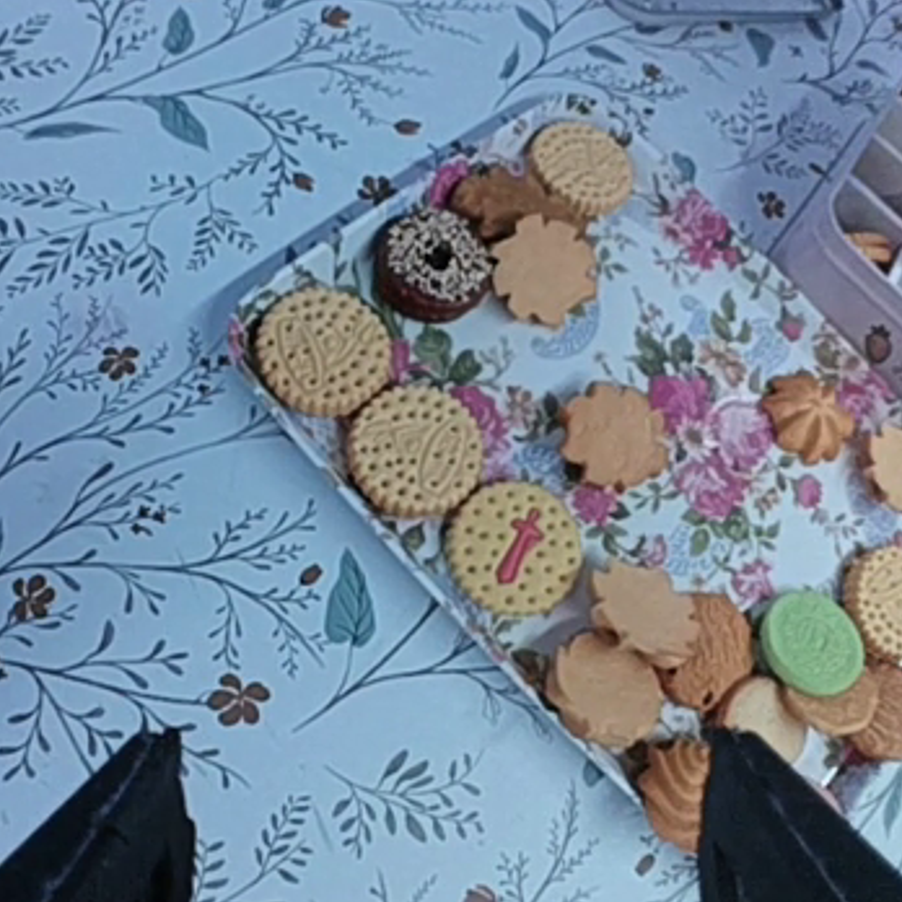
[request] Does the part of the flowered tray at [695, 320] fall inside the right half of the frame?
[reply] yes
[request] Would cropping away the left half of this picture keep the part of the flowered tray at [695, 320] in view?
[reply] yes
